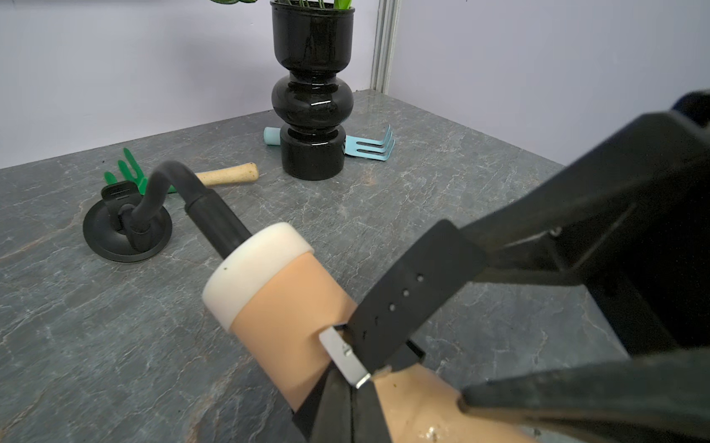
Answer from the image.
What's the camera depth reading for the surface at [133, 236] in metres? Leave out the unit. Answer: 0.244
Tell me the distance from the camera to the surface at [661, 171]. (in metres) Leave out the unit. Answer: 0.072
Under 1.2 m from the camera, the surface at [524, 147]? Answer: yes
How far is the surface at [402, 15] from me, looking through this camera in metres? Leave out the unit. Answer: 0.672
Where along the depth axis is the surface at [509, 130], counting from the camera in metres? Leave out the unit. Answer: 0.558
Straight-line distance, the surface at [509, 130] to the surface at [204, 138] in metres? Leave out the unit. Answer: 0.551
Checking: how far is the surface at [204, 138] from my camera right now in metres? Leave out the unit. Answer: 0.451
